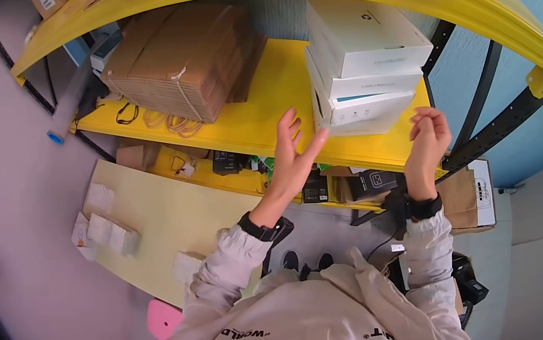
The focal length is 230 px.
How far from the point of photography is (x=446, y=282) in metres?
0.286

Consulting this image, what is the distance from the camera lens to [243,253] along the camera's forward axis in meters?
0.376

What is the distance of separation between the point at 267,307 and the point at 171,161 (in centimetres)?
94.1

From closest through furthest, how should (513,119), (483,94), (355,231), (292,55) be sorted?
(513,119) → (483,94) → (292,55) → (355,231)

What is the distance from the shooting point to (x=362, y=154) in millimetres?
509

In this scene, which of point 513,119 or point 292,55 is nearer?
point 513,119

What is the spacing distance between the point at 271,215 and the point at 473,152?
444 millimetres

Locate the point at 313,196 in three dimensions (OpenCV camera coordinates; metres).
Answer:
(0.162, 0.107, 0.888)

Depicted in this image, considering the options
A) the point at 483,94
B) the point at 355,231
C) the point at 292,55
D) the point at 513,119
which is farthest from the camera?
the point at 355,231

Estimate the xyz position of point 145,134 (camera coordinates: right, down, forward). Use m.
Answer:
(-0.379, -0.095, 0.595)

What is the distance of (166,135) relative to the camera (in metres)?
0.569

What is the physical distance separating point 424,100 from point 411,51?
0.341 meters

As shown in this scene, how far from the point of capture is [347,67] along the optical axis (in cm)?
28.9

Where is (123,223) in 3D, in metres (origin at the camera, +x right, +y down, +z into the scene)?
(-0.663, 0.248, 0.833)

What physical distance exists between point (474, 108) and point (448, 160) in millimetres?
153

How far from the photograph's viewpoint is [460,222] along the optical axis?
2.979ft

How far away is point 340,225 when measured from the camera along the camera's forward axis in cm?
149.4

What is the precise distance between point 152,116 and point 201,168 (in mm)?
488

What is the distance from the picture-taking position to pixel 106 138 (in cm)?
95.0

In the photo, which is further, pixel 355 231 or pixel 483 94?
pixel 355 231

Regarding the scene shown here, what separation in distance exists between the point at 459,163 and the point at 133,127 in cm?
90.1

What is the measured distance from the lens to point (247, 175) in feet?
3.375
